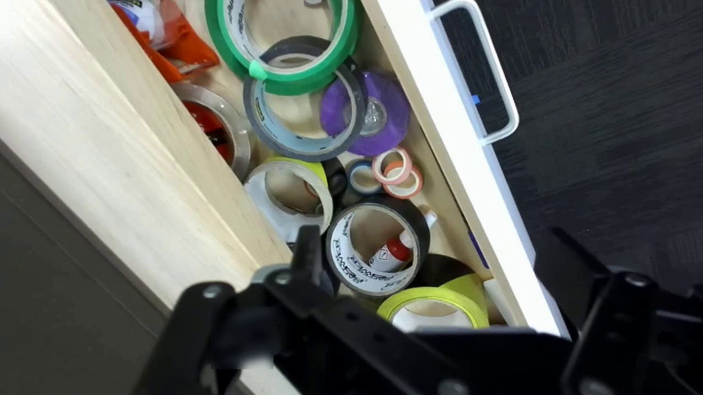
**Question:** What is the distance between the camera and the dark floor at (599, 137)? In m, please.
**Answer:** 1.043 metres.

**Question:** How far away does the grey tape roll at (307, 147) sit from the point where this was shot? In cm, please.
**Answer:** 33.9 centimetres.

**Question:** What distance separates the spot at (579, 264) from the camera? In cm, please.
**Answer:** 13.1 centimetres.

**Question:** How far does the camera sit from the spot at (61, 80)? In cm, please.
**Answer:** 20.9 centimetres.

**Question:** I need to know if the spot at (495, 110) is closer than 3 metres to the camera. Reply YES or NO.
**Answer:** YES.

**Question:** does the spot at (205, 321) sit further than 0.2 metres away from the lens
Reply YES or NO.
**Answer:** NO.

